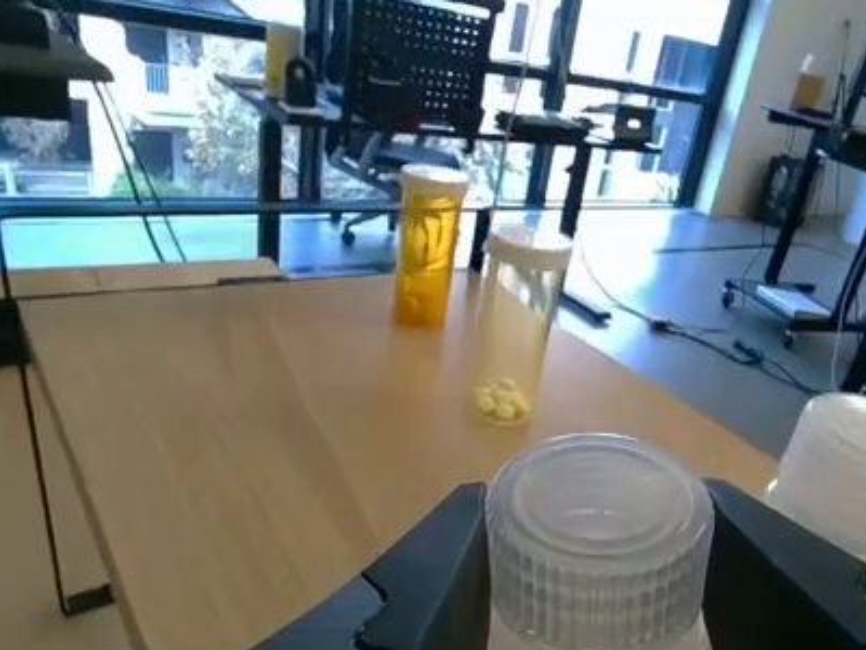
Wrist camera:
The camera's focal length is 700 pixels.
If this image were projected onto a thin translucent screen, which side of the white cap located at 596,508 would the yellowish bottle located at 434,185 seem to be on, right or left, to someone standing behind the screen?
Right
Suppose the gripper picks items starting from the bottom of the frame and working up. Which of the yellowish bottle located at 434,185 or the white cap located at 596,508 does it pick second?
The yellowish bottle
Counting items across the picture from one side, which side, right or left, should you count from for the white cap located at 596,508 to be counted before the yellowish bottle located at 434,185?
Right
